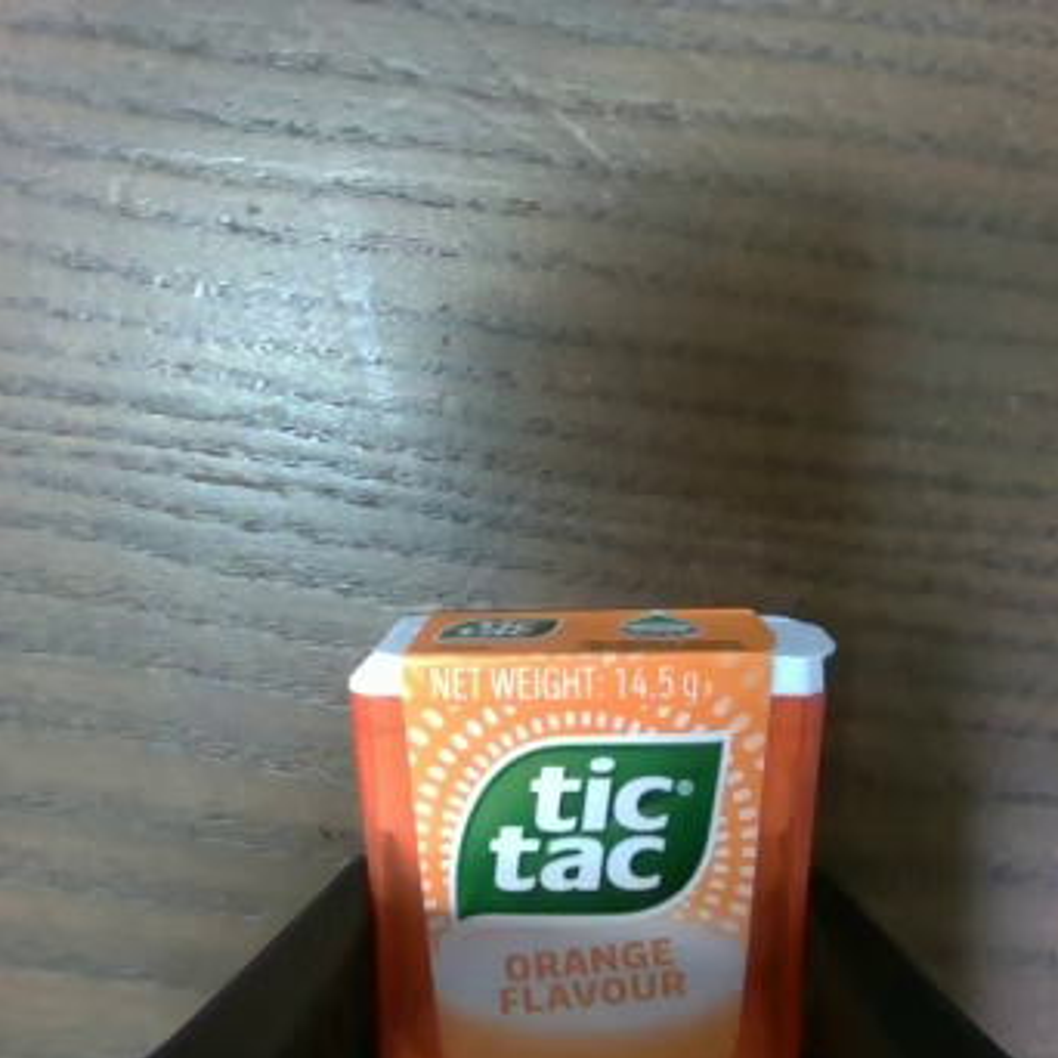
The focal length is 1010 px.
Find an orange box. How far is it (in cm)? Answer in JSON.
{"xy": [586, 740], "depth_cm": 7.2}
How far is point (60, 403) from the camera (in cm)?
8.9
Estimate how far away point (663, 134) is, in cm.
8.7
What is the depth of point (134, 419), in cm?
8.9
